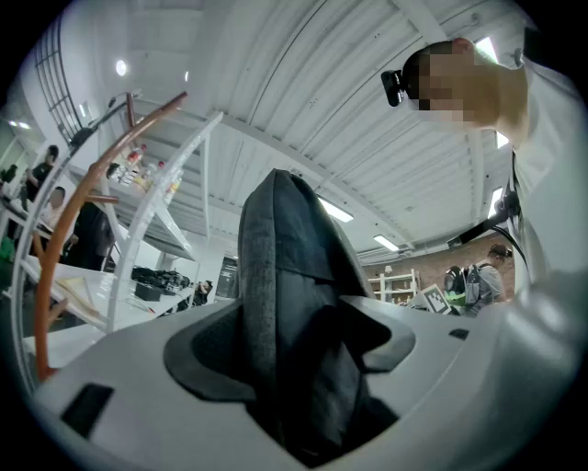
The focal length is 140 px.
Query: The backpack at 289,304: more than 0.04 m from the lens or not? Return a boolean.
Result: True
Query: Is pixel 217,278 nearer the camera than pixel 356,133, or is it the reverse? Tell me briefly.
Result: Pixel 356,133 sits closer.
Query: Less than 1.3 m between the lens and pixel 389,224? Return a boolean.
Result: False
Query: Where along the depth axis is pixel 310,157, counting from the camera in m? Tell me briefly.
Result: 1.55 m, roughly.
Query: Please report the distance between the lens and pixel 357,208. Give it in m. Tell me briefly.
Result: Looks like 2.05 m.
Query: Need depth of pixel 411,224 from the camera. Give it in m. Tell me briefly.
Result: 2.34 m from the camera.
